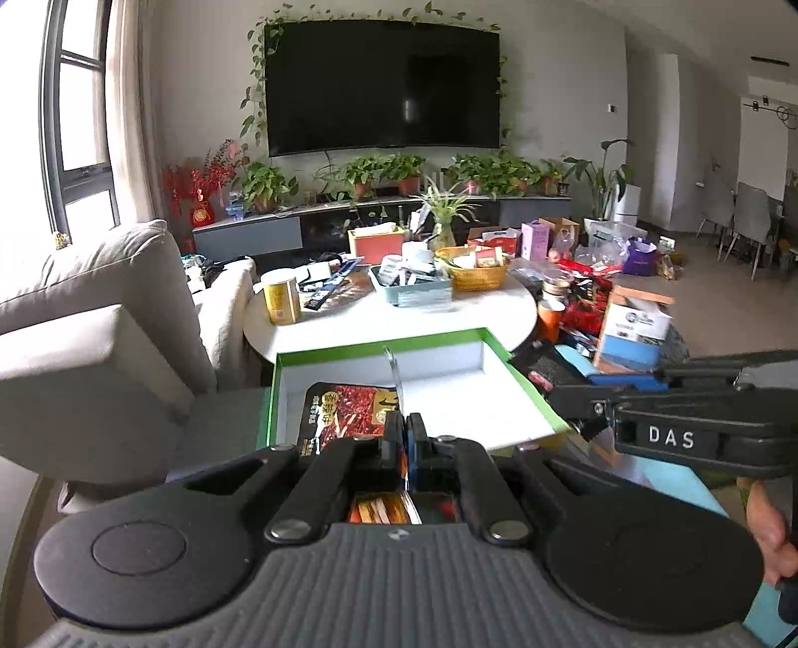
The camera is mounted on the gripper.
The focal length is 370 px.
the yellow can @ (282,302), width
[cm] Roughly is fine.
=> 8 cm
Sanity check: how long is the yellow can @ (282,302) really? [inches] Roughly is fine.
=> 5 in
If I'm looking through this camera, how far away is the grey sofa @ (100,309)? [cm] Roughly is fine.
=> 33 cm
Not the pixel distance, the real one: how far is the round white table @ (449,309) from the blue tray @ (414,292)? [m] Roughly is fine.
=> 0.10 m
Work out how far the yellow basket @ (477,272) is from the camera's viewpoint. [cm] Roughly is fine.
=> 97 cm
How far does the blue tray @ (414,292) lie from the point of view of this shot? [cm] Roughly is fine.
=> 89 cm
